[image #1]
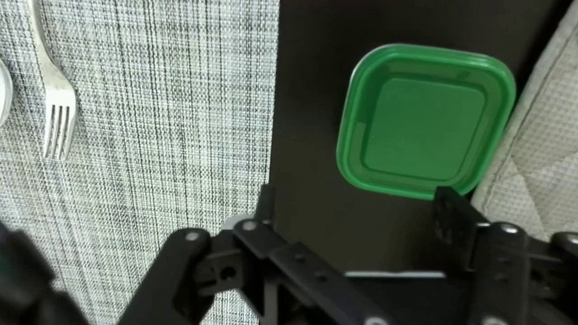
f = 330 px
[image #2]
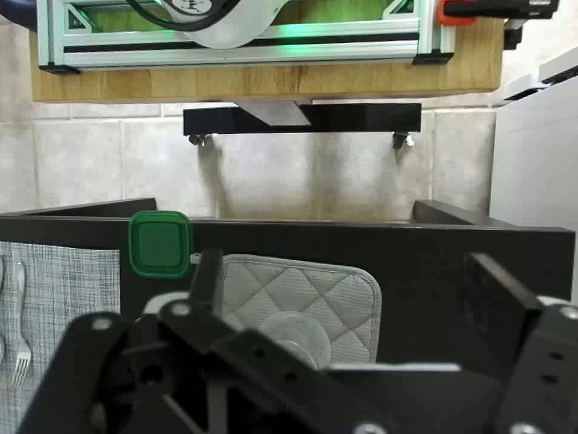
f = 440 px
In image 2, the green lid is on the left.
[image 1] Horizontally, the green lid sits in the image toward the right.
